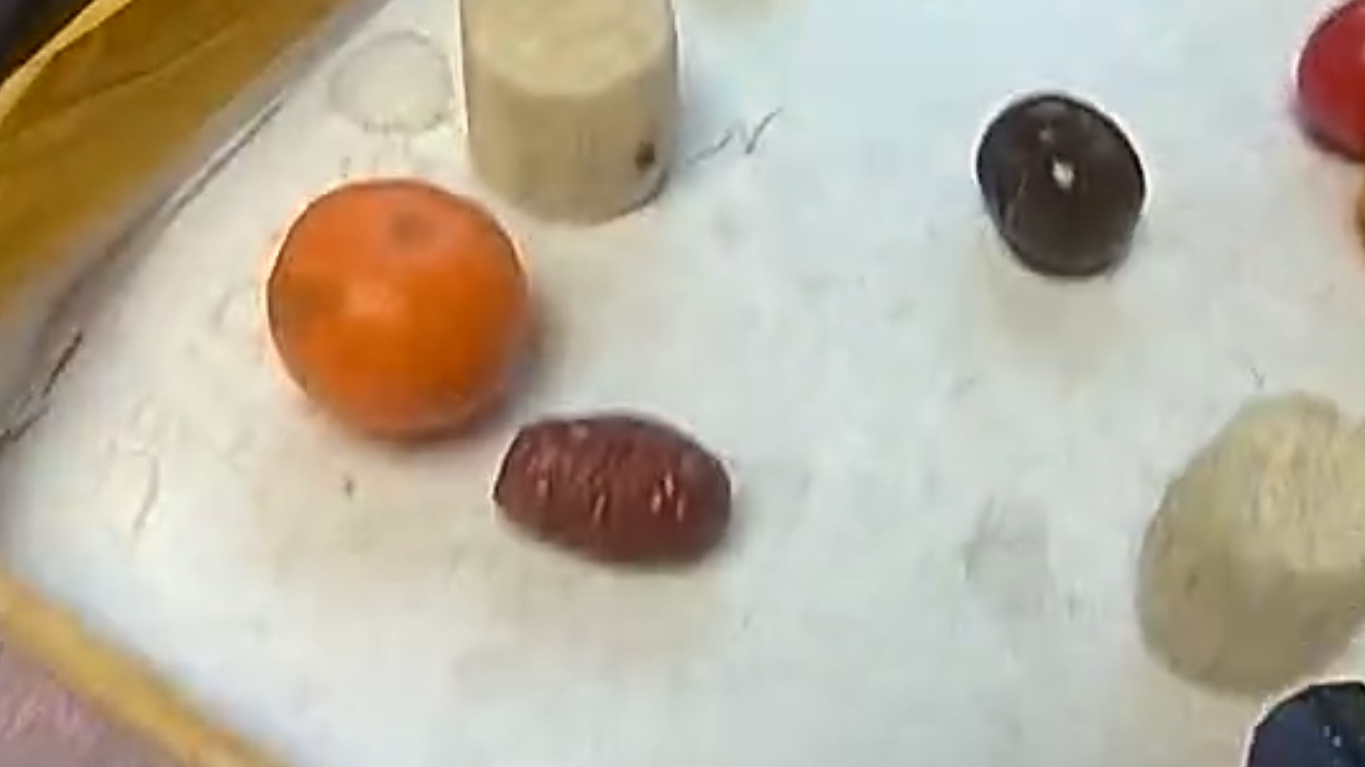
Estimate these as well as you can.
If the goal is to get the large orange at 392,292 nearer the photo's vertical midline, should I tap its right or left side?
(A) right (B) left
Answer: (B)
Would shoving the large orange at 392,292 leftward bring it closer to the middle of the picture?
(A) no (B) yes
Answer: (A)
